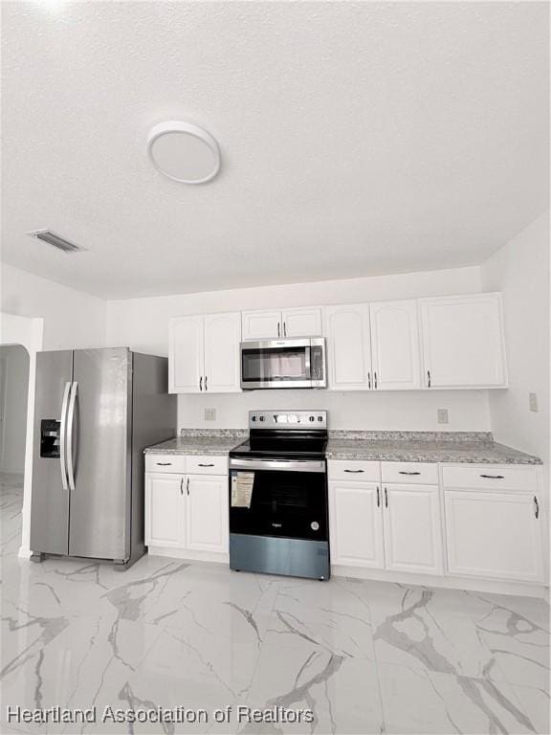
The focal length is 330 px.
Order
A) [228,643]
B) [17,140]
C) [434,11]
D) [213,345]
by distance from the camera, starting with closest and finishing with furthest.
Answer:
[434,11]
[17,140]
[228,643]
[213,345]

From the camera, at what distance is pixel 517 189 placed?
178cm

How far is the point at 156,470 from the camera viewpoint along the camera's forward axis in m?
2.80

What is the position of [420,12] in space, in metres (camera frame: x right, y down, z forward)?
(0.41, -1.00, 0.93)

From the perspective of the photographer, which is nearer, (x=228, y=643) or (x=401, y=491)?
(x=228, y=643)

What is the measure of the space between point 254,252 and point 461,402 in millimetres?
2197

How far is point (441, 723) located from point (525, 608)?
1.14 metres

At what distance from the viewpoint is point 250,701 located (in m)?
1.49

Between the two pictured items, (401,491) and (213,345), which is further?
(213,345)

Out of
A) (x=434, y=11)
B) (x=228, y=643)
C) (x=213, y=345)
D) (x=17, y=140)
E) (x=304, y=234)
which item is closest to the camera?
(x=434, y=11)

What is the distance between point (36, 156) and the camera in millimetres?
1458

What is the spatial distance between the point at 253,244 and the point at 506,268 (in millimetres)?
1914

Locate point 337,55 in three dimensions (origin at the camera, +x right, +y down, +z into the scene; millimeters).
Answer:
(195, -985, 1035)

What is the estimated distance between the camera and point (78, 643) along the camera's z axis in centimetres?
183

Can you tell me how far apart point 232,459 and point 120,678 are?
1340 mm

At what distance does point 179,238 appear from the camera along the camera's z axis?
7.45 ft

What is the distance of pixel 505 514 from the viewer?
2.18 meters

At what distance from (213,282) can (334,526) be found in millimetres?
2397

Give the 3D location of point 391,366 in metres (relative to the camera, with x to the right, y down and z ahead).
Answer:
(0.97, -0.01, 2.74)

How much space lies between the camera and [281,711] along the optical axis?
1445 millimetres

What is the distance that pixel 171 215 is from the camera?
1964 mm

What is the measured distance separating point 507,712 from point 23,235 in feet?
12.0
